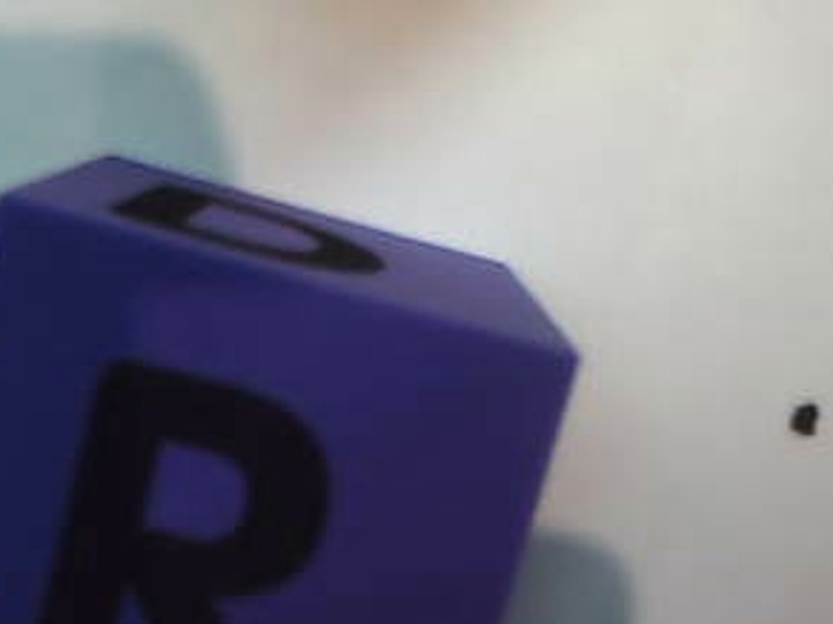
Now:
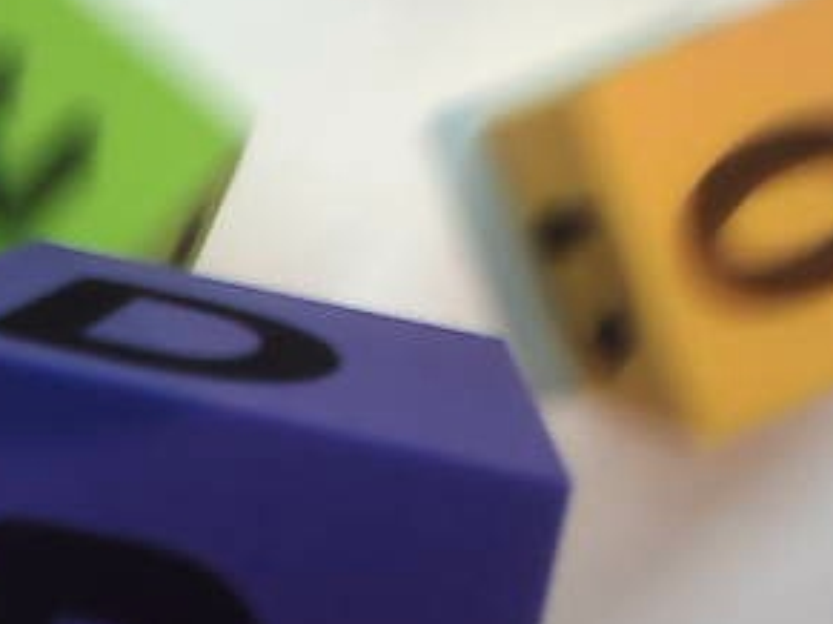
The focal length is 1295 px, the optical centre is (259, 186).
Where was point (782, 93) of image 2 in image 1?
out of view
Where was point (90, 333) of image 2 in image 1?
on the gripper
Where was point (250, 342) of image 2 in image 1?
on the gripper
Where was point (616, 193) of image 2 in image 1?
out of view
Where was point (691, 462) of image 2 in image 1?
out of view
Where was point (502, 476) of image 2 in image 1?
on the gripper
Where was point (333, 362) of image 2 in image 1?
on the gripper
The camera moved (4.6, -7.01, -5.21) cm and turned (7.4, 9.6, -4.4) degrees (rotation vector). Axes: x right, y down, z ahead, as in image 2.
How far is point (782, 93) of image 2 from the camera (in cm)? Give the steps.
Match in image 1: out of view, so can't triangulate
Depth by eye: about 17.3 cm
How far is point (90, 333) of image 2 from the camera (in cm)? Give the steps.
Match in image 1: it moves with the camera, so can't triangulate
Depth by eye: about 9.6 cm
